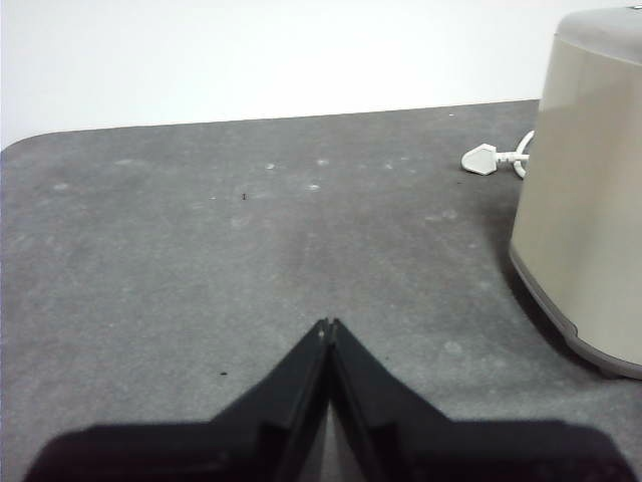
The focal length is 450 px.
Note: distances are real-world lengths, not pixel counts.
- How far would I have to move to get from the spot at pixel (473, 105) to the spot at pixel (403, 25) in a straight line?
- About 16.9cm.
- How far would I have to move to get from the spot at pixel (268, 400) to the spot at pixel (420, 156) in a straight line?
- About 51.8cm.
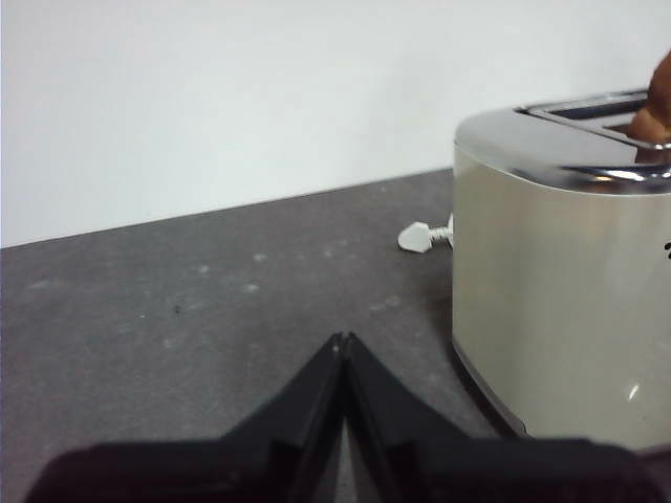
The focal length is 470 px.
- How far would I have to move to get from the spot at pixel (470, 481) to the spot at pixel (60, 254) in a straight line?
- About 69.3cm.
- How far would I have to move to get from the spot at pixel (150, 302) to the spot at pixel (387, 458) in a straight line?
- About 47.3cm.
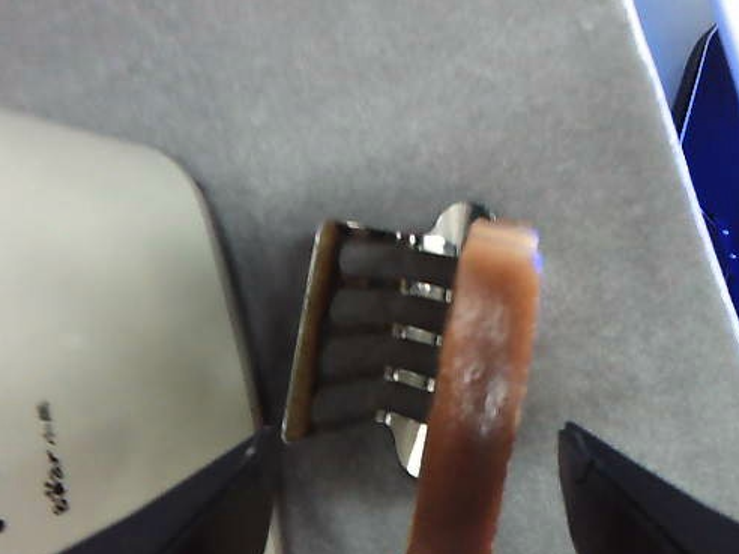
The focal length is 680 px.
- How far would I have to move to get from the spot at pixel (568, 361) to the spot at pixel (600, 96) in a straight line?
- About 10.3cm.
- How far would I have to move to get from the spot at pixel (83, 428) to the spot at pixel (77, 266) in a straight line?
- About 5.3cm.
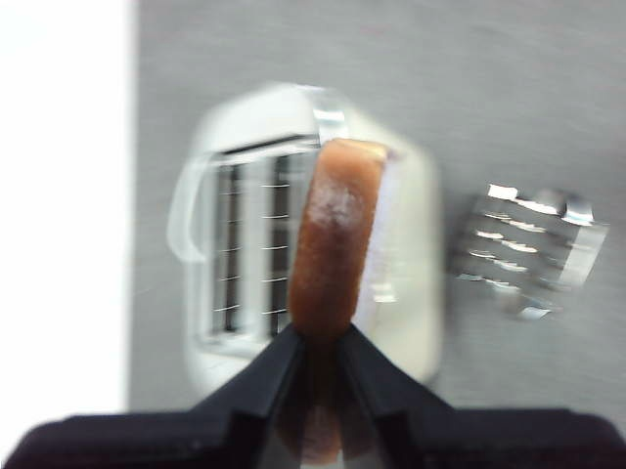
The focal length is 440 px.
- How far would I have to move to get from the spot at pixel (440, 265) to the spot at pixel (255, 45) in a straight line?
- About 43.1cm.
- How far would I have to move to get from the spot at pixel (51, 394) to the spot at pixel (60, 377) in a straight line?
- About 2.5cm.
